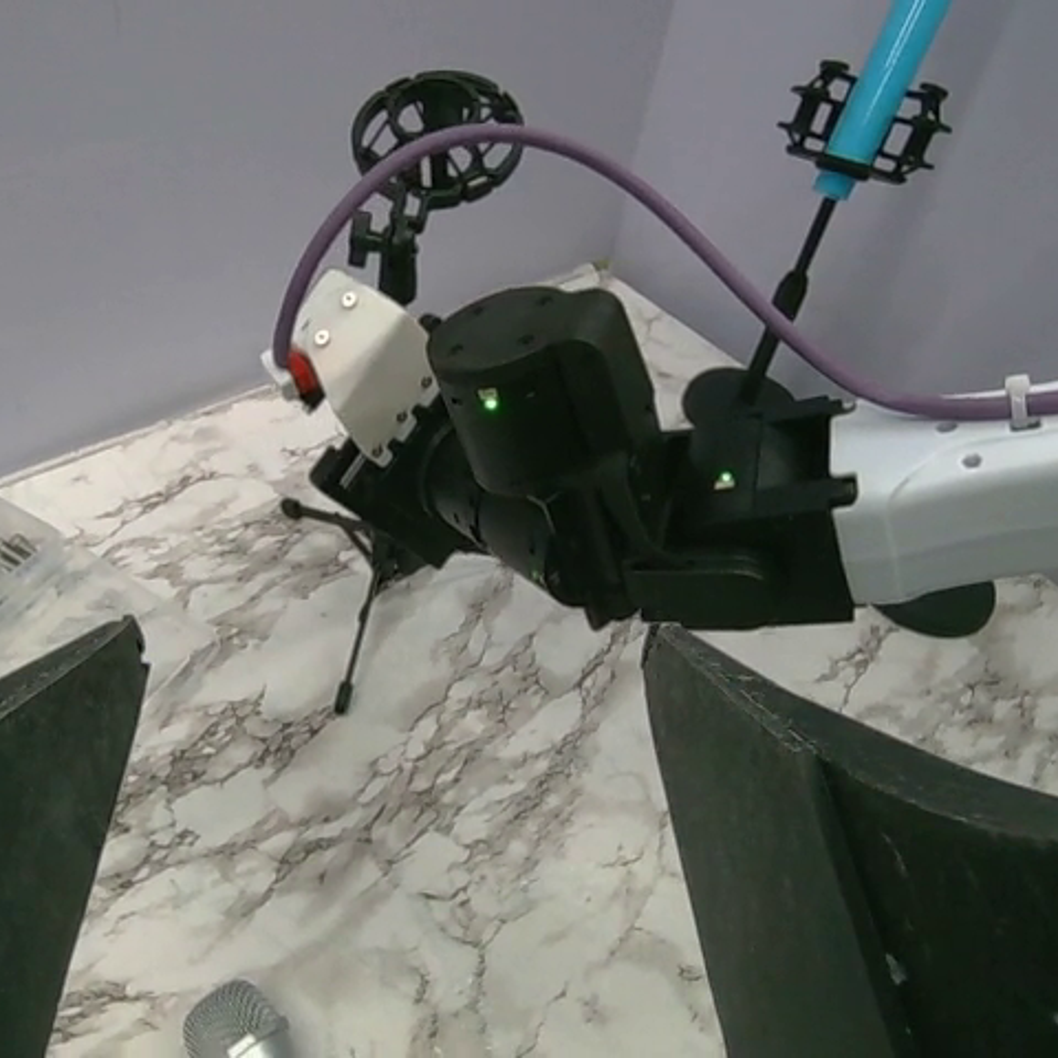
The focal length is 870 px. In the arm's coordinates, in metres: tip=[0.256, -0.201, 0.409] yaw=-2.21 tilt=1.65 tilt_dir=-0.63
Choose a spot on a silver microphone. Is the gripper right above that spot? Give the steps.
Silver microphone: pixel (234, 1023)
Spot straight below the gripper: below the picture
Error right in the picture ≈ -0.064 m
Error up in the picture ≈ 0.031 m
Picture right, in the arm's axes = (cos(yaw), sin(yaw)) = (cos(-2.21), sin(-2.21)) = (-0.597, -0.803)
Picture up, in the arm's axes = (-sin(yaw), cos(yaw)) = (0.803, -0.597)
Move = error right × picture right + error up × picture up = -0.064 × (-0.597, -0.803) + 0.031 × (0.803, -0.597) = (0.063, 0.033) m
Goal = tip + move = (0.256, -0.201) + (0.063, 0.033) = (0.319, -0.168) m
Length of the move = √(0.063² + 0.033²) = 0.071 m
Lined up (within 0.02 m)? 0.071 ≥ 0.02, so no
